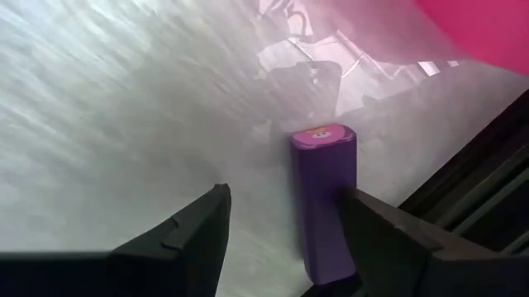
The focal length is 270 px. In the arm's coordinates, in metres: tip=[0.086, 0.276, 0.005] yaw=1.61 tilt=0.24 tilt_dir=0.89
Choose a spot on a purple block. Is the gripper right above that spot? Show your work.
Purple block: pixel (324, 144)
Spot straight below the gripper: (280, 175)
Offset right in the image: about 0.012 m
Offset up in the image: about 0.023 m
Image right, in the arm's axes = (cos(yaw), sin(yaw)) = (cos(1.61), sin(1.61)) = (-0.039, 0.999)
Image up, in the arm's axes = (-sin(yaw), cos(yaw)) = (-0.999, -0.039)
Move = offset right * image right + offset up * image up = 0.012 * (-0.039, 0.999) + 0.023 * (-0.999, -0.039) = (-0.023, 0.011) m
Goal = tip + move = (0.086, 0.276) + (-0.023, 0.011) = (0.063, 0.287) m
Distance to move = sqrt((-0.023)^2 + 0.011^2) = 0.025 m
Lined up (within 0.02 m)? 0.025 >= 0.02, so no
